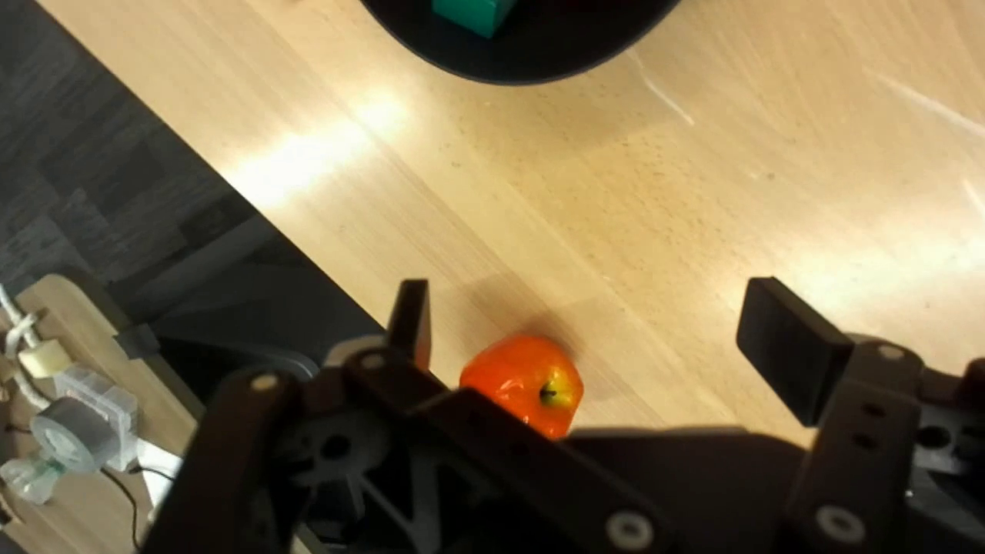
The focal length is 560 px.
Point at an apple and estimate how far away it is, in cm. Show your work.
Pixel: (523, 378)
Endpoints: (484, 350), (579, 405)
Size in pixels = √((579 − 484)² + (405 − 350)²) = 110 px
Actual size ≈ 7.0 cm
Depth = focal length × actual size / size in pixels = 560 × 7.0 / 110 = 35.6 cm
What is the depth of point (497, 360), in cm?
35.0
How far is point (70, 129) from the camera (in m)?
1.755
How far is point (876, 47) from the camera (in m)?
0.249
